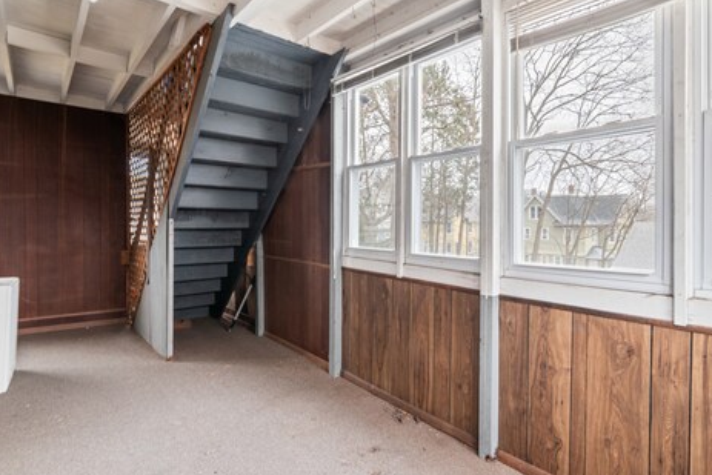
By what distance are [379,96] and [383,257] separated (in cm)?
117

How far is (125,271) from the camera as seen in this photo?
18.4 feet

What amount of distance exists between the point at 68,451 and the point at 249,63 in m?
2.62

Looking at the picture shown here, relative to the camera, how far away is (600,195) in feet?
6.05

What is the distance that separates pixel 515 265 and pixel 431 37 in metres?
1.40

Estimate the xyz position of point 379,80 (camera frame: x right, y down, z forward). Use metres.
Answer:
(0.17, -1.08, 3.07)

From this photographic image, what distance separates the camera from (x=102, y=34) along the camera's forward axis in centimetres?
373

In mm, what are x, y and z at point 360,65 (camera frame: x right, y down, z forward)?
(49, -1231, 3193)

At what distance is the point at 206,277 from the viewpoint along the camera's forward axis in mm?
4714

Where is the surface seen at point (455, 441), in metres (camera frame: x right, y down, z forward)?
(0.57, 1.15, 2.39)

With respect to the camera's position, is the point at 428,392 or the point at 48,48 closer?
the point at 428,392

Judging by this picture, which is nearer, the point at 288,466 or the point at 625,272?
the point at 625,272

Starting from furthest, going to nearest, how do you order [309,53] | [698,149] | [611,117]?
[309,53] → [611,117] → [698,149]

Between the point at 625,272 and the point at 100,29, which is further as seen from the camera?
the point at 100,29

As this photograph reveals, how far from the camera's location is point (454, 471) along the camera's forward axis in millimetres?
2109

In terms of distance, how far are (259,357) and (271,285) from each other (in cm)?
77

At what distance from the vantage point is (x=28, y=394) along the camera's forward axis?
3273 mm

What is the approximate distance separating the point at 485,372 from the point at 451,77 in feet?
5.67

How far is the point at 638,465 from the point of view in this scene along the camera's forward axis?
1648 mm

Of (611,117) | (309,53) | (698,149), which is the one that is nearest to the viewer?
(698,149)

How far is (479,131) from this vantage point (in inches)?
95.0

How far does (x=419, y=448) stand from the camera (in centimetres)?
234

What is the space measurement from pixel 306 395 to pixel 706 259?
99.0 inches
